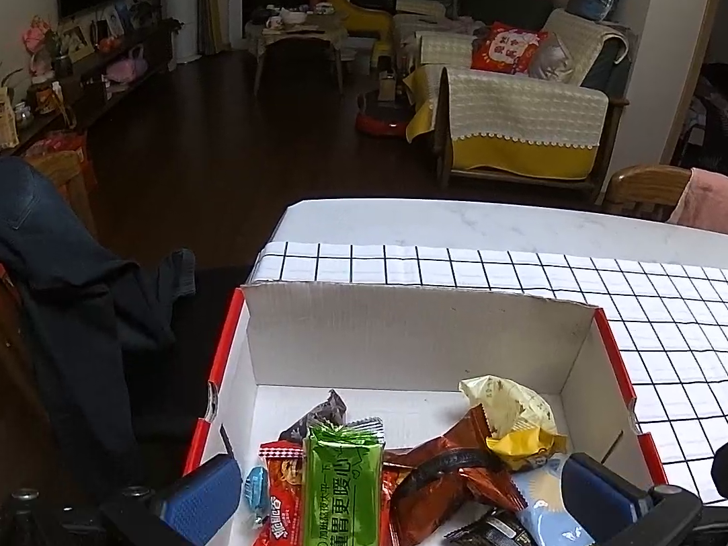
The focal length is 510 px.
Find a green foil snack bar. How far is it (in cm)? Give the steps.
Location: (341, 486)
Endpoints: (304, 500), (379, 502)
Size in pixels = √((379 − 304)² + (502 − 500)²) = 75 px
Physical size ≈ 4.2 cm
Distance = focal length × physical size ÷ size in pixels = 510 × 4.2 ÷ 75 = 28.6 cm
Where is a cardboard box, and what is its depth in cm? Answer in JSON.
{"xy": [398, 349], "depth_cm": 40.9}
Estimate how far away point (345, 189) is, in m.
2.116
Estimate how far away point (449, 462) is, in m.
0.306
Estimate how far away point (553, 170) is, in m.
2.048
